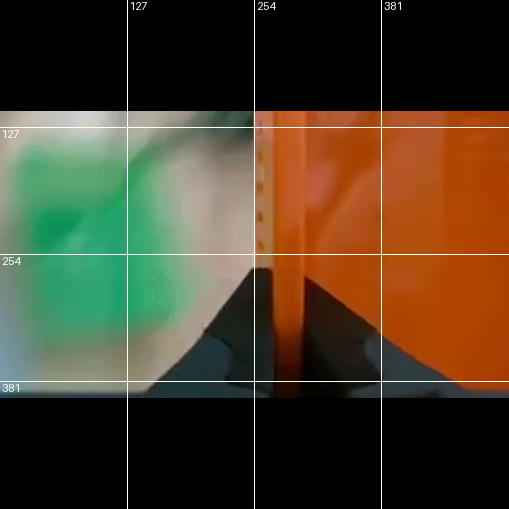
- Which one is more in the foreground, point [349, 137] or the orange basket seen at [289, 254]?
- The orange basket seen at [289, 254] is closest.
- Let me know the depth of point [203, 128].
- Its depth is about 22.9 inches.
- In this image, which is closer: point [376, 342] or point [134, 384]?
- Point [376, 342] is nearer the lens.
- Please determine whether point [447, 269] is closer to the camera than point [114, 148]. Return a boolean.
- true
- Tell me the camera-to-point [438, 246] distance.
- That's 8.0 inches.
